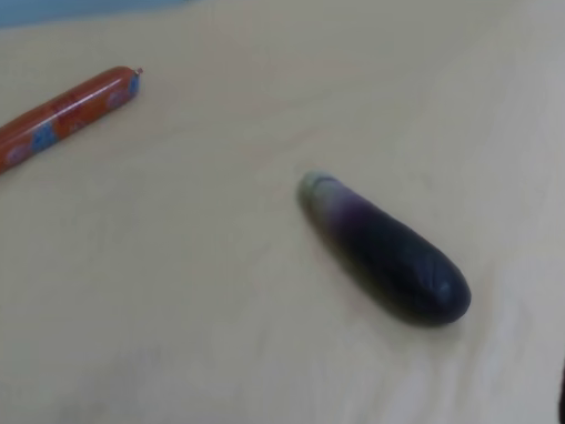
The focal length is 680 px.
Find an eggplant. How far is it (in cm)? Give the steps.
Location: (387, 248)
Opposite edges: (359, 277), (401, 223)
Apparent size = √((401 - 359)² + (277 - 223)²) = 68 px
True size ≈ 4.5 cm
Distance = focal length × true size / apparent size = 680 × 4.5 / 68 = 45.0 cm
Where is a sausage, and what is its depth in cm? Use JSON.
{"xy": [48, 124], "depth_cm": 52.7}
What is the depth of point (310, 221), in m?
0.474
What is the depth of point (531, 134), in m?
0.503
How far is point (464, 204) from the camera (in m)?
0.470
